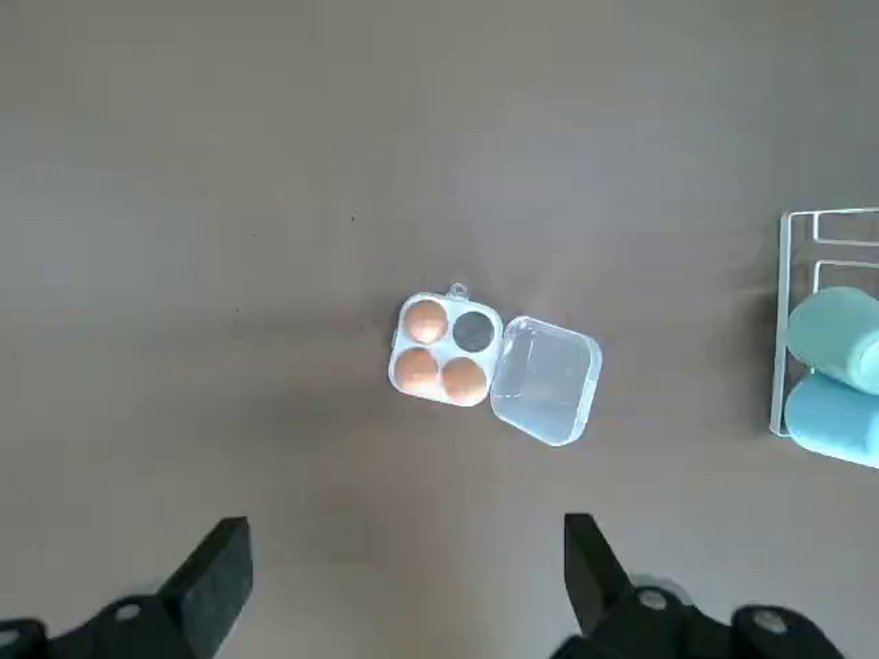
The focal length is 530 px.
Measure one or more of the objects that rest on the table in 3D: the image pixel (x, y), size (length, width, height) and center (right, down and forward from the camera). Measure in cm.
1. clear plastic egg carton: [474, 330]; [11.0, 10.1, 4.9]; [0.7, 1.2, 52.8] cm

